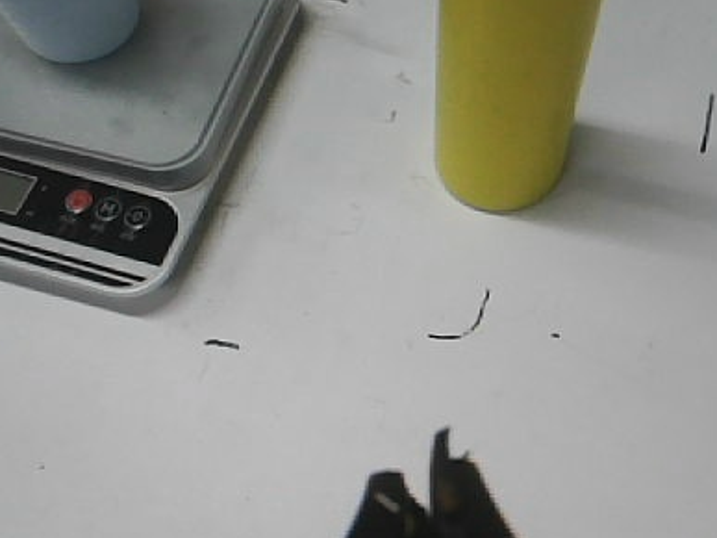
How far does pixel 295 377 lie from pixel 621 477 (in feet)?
0.471

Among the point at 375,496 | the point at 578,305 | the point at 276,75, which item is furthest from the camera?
the point at 276,75

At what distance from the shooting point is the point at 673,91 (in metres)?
0.467

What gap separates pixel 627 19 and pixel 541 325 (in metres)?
0.194

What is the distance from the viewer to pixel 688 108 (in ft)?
1.514

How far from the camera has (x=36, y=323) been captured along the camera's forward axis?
0.418 metres

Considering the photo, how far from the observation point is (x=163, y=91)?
433 mm

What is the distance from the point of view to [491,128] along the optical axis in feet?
1.256

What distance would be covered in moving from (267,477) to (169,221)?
0.405 feet

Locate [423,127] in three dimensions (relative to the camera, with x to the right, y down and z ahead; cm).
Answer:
(3.3, -7.2, 46.3)

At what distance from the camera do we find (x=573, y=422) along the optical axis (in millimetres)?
381

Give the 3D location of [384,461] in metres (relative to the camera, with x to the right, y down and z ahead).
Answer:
(0.011, 0.080, 0.378)

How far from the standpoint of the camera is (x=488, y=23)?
0.332 m

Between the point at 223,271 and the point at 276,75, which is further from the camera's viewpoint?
the point at 276,75

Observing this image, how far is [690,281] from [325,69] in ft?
0.704

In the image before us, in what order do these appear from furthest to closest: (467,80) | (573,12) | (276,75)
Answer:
(276,75) → (467,80) → (573,12)

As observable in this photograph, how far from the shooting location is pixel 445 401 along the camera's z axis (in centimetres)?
39.0

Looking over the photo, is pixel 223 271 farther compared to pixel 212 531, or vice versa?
pixel 223 271

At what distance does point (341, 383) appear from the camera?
39.6 centimetres

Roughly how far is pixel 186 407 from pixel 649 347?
0.203 m

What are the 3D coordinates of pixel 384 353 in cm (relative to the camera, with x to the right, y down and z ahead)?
(1.2, 3.7, 40.2)

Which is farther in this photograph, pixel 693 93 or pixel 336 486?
pixel 693 93

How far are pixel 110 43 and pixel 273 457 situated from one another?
0.207 meters
